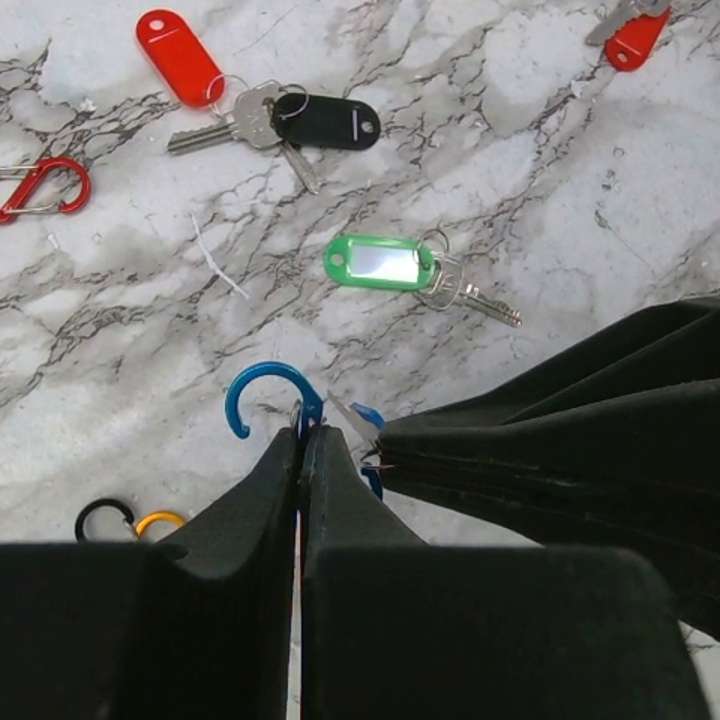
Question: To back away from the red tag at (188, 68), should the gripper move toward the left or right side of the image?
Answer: right

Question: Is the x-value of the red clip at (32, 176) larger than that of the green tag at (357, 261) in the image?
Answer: no

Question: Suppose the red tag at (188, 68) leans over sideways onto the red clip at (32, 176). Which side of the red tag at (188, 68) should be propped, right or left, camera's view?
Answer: left

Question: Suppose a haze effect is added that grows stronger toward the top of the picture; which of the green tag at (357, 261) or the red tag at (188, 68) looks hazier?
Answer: the red tag

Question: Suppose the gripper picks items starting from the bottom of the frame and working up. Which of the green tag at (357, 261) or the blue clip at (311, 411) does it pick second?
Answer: the green tag

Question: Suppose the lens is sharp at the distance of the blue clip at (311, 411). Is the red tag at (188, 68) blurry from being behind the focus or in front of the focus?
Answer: behind the focus

